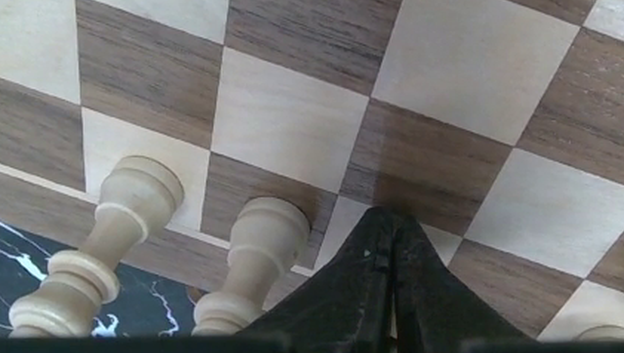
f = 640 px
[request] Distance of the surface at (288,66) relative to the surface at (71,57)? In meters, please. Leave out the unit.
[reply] 0.048
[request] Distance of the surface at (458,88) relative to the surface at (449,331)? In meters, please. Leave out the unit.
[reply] 0.056
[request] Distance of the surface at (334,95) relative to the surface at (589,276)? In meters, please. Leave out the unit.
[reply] 0.073
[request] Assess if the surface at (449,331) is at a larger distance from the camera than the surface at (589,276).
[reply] No.
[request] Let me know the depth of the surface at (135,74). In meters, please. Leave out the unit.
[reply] 0.141
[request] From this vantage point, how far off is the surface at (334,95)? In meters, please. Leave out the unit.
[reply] 0.129
